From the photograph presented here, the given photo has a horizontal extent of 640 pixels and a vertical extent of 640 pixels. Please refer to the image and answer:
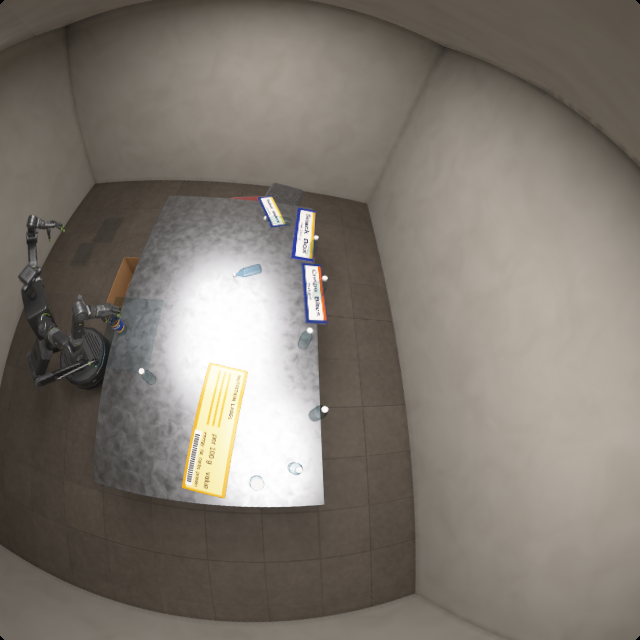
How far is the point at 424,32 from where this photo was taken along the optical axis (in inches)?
50.73

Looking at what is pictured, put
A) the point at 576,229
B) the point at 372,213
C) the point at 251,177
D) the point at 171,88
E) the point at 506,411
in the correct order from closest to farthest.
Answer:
the point at 576,229 < the point at 506,411 < the point at 171,88 < the point at 251,177 < the point at 372,213

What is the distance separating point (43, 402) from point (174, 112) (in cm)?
341.6

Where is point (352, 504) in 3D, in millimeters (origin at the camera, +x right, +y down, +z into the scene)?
(271, 1537, 1887)

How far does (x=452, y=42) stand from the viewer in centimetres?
115.5

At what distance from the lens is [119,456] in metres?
1.071

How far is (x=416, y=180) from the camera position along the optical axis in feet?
8.030

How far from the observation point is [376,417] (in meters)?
2.308

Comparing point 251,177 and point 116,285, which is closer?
point 116,285

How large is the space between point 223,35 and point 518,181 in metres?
3.002

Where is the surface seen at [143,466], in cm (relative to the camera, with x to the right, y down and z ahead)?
(-95.1, 78.9, 109.4)

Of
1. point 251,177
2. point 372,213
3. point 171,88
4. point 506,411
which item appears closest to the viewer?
point 506,411

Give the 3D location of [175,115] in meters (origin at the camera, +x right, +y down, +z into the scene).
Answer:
(-1.725, -2.442, 2.260)

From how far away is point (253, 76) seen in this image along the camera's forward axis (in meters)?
2.017

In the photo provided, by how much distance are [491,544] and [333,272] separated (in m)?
2.895

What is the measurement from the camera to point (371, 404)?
235.6 cm

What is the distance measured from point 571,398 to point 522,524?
2.593ft

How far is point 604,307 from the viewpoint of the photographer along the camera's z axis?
74.8cm

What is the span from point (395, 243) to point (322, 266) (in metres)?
0.868

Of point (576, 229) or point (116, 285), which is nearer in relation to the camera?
point (576, 229)

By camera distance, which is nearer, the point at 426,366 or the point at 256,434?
the point at 256,434

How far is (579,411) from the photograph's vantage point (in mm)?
820

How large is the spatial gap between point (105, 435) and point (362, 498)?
1972mm
